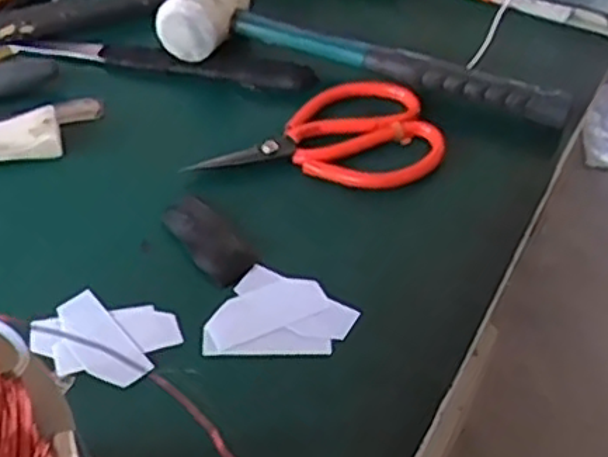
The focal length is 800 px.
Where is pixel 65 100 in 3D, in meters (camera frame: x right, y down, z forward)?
(-0.172, -0.092, 0.567)

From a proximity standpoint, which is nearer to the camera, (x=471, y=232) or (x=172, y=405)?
(x=172, y=405)

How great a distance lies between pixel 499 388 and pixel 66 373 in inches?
37.48

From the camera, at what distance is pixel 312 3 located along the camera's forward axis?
0.651 m

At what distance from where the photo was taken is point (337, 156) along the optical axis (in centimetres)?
51.7

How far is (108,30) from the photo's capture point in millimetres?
601

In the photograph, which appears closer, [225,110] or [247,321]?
[247,321]

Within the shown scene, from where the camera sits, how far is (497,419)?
121.5cm

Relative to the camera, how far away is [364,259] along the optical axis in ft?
1.578

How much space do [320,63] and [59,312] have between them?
0.262 metres

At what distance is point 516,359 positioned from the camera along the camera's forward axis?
1.292 m

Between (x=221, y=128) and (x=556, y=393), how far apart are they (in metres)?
0.886

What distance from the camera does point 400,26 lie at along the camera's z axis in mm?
643

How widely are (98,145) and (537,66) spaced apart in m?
0.331

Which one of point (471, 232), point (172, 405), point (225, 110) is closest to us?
point (172, 405)

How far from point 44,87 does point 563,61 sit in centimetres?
38.6

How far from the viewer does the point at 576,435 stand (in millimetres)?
1207

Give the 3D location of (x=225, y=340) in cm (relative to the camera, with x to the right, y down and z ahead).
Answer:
(-4.3, 6.2, 43.2)

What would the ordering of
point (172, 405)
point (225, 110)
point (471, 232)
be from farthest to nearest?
1. point (225, 110)
2. point (471, 232)
3. point (172, 405)

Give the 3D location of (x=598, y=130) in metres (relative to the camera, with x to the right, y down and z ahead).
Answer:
(0.568, -0.188, 1.617)

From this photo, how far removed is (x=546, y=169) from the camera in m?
0.536

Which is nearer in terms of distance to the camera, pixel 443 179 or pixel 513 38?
pixel 443 179

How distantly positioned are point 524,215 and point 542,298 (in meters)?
0.867
